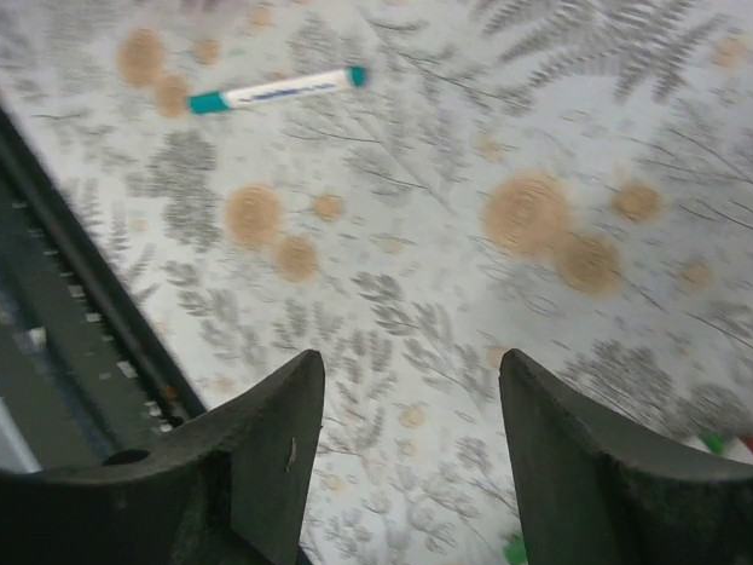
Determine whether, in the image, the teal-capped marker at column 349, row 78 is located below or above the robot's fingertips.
above
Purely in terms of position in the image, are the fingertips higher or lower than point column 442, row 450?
higher
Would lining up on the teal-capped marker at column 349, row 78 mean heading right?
no
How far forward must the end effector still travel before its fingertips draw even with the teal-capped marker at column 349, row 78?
approx. 21.0 cm
